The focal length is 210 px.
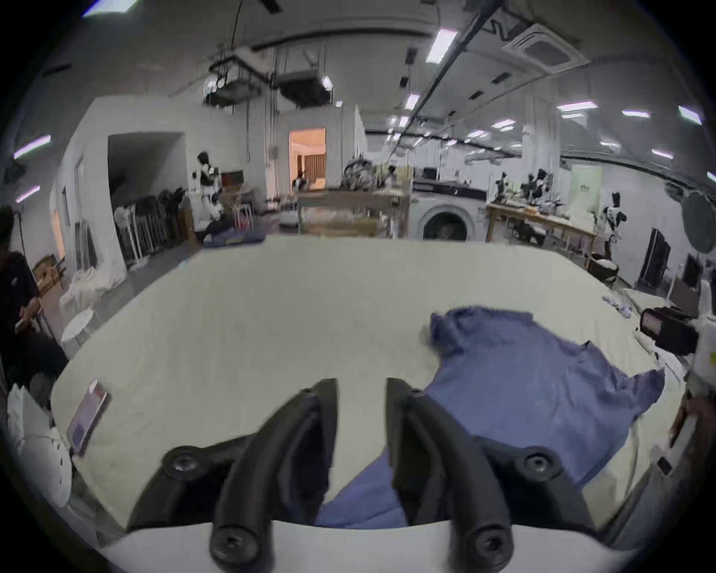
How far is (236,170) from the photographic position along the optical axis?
13.941 feet

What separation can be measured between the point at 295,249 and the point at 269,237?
0.262 m

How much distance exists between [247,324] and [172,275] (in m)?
0.489

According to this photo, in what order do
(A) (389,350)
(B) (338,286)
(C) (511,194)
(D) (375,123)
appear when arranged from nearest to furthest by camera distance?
(A) (389,350)
(B) (338,286)
(C) (511,194)
(D) (375,123)

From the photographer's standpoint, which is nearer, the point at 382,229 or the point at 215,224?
the point at 382,229

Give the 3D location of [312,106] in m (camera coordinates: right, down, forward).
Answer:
(-1.305, -5.165, 4.550)

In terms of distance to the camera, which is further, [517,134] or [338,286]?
[517,134]

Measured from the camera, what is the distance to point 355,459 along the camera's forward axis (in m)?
0.200

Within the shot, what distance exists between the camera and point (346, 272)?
631mm

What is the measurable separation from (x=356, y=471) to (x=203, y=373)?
28.4cm

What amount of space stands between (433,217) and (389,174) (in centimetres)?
575.1

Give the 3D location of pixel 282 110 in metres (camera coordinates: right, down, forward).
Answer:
(-2.216, -5.174, 4.575)

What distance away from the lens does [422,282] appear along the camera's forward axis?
586 mm

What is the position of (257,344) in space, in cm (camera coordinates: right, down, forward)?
(-18.7, 10.5, 35.5)

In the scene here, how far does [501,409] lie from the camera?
24.1cm

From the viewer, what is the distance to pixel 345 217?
6.369ft

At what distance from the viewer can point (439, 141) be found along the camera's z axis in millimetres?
6299

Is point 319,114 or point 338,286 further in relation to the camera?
point 319,114

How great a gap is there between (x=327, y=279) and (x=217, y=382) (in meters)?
0.387

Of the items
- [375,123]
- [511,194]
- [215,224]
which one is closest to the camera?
[215,224]

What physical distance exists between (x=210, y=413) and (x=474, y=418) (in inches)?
14.89

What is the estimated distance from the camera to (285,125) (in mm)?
4810

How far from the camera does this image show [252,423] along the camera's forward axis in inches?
8.84
